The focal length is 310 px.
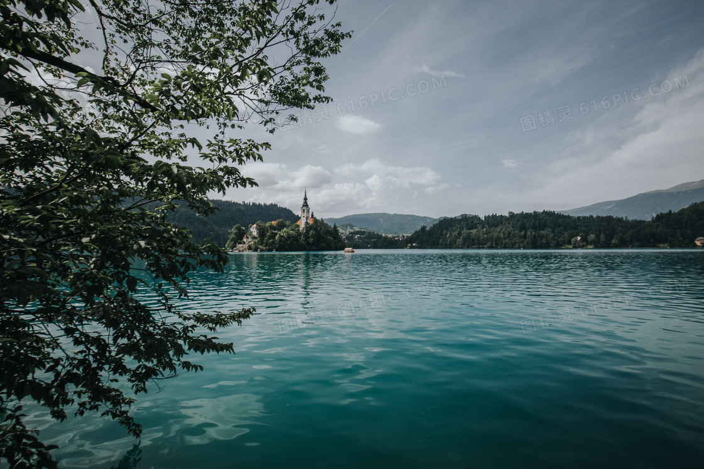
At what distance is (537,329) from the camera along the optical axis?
13.5 metres

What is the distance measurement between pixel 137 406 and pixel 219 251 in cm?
537

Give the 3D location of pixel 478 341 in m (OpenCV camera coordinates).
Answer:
(4.95, 4.19, 12.10)

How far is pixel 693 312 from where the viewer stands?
16.0 meters

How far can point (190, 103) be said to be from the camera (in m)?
4.54

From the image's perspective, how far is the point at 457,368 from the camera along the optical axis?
961 centimetres

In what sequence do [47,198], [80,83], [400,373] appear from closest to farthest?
[80,83] → [47,198] → [400,373]

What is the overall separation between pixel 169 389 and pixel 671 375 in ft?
46.1

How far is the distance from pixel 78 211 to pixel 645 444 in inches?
393

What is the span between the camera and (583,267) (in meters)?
45.9

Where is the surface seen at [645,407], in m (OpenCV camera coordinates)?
(6.78, 4.00, 7.11)

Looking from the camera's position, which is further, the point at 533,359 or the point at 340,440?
the point at 533,359

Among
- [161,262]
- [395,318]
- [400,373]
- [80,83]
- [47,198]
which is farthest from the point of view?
[395,318]

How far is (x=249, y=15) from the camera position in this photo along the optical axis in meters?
5.55

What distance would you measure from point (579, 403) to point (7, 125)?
12.5 metres

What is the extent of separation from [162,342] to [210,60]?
174 inches

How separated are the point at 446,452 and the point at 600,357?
25.9ft

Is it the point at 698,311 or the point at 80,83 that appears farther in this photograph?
the point at 698,311

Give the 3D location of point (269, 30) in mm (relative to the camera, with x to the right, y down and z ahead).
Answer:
(-1714, -4236, 6395)

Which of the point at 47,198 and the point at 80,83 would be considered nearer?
the point at 80,83

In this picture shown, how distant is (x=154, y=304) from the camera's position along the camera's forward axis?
63.5ft

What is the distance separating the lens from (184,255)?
505cm

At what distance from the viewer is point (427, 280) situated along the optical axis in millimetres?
32812
